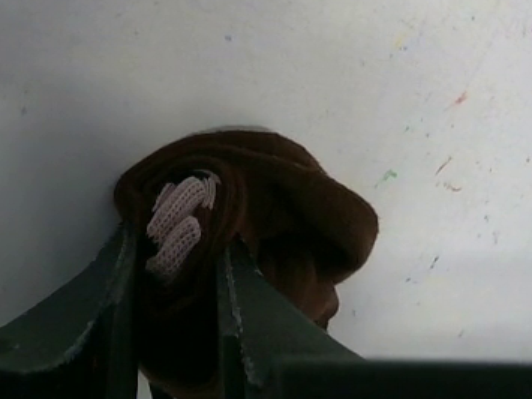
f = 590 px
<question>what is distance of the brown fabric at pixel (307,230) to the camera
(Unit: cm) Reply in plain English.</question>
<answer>It's roughly 16.9 cm from the lens.</answer>
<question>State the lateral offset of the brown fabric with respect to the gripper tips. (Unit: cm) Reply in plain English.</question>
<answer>For the brown fabric: 3.5 cm right.</answer>
